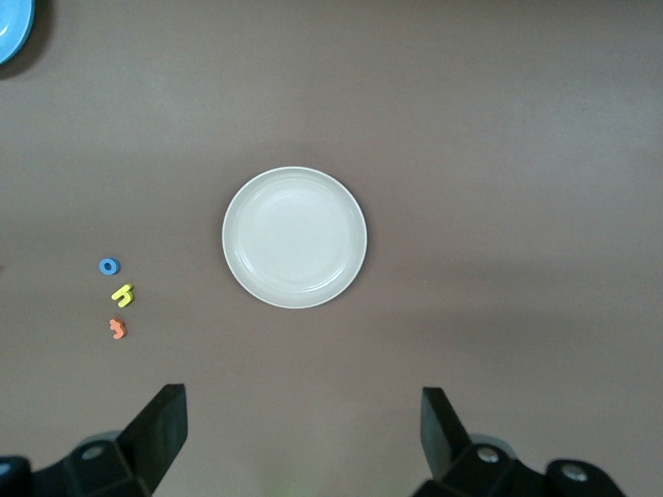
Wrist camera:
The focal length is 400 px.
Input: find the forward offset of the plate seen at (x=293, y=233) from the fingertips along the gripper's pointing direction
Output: Approximately 41.4cm.
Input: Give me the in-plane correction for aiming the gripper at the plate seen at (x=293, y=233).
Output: 4.3cm left and 3.6cm up to line up with the plate seen at (x=293, y=233).
